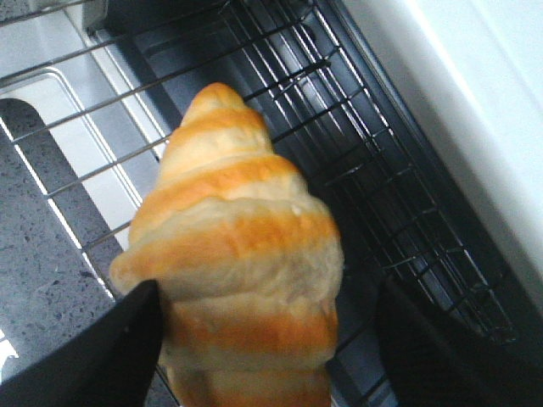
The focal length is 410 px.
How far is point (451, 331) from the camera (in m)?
0.083
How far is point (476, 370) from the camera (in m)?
0.070
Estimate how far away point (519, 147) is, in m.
0.128
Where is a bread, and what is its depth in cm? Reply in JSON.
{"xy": [240, 249], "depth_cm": 11.9}
